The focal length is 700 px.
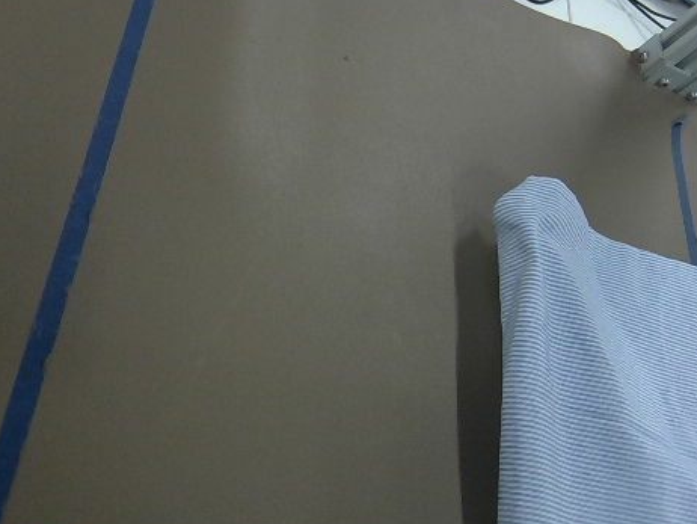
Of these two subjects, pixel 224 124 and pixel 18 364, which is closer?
pixel 18 364

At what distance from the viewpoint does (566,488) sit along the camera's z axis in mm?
349

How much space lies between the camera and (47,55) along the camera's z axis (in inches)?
13.40

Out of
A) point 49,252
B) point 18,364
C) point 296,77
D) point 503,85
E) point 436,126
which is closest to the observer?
point 18,364

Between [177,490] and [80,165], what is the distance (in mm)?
152

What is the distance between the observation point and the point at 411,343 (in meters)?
0.365

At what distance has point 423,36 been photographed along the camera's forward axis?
1.511ft

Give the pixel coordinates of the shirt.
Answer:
(660, 393)

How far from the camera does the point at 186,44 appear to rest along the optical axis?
0.377m

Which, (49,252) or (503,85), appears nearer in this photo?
(49,252)

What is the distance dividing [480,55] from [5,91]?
0.301m

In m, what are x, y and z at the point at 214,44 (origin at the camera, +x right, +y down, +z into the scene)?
(-0.074, -0.121, 0.386)

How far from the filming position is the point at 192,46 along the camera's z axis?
0.379 m

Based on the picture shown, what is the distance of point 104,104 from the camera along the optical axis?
0.343m

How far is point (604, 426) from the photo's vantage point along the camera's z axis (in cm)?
37.1

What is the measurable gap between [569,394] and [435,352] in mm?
76

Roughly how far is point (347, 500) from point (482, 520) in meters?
0.071

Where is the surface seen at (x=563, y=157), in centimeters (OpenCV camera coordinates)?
(14.7, -7.1, 47.4)
